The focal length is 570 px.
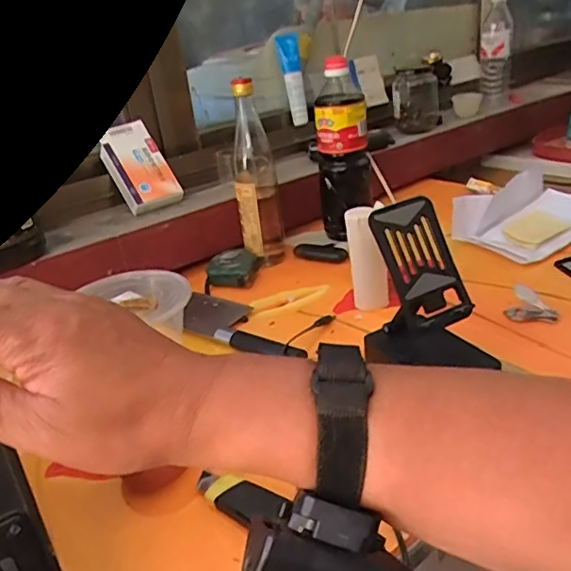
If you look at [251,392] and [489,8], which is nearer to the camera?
[251,392]

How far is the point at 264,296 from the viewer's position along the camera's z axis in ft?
2.482

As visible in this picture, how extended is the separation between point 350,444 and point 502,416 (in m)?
0.065

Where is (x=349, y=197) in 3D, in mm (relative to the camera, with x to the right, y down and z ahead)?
(95, -132, 845)

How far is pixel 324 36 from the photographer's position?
1.210m

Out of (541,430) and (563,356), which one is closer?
(541,430)

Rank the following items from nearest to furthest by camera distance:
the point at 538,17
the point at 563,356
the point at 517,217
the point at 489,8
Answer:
1. the point at 563,356
2. the point at 517,217
3. the point at 489,8
4. the point at 538,17

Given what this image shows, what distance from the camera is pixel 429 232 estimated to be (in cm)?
50.8

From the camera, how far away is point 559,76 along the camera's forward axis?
1253mm

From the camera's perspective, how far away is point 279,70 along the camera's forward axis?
1.026 meters

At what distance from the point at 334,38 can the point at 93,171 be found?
25.04 inches

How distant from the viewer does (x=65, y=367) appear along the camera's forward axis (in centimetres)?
23.4

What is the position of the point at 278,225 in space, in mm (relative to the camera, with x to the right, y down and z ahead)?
(-11, -89, 843)

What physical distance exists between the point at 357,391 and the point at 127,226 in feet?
1.917

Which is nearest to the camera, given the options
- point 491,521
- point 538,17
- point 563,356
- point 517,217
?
point 491,521

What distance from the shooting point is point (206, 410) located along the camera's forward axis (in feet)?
0.806

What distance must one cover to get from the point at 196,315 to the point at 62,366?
0.473m

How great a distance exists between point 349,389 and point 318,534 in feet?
0.200

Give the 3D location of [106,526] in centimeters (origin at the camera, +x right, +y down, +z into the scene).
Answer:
(-13.4, 17.9, 42.1)

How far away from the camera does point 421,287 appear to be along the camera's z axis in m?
0.496

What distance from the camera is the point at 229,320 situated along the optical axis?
706mm

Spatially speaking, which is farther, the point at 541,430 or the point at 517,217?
the point at 517,217

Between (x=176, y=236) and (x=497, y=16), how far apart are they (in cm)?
81.2
